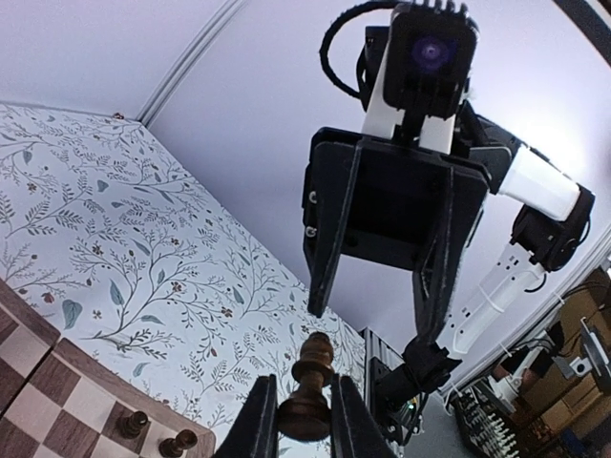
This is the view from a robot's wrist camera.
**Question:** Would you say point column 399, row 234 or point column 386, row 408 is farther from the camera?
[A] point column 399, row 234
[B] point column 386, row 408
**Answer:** B

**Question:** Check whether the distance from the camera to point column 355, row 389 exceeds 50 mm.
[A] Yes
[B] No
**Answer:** A

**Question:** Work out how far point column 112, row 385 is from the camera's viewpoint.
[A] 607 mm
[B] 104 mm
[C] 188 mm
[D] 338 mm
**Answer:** C

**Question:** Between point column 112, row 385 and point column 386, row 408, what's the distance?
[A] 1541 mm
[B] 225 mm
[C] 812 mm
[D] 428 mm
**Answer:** D

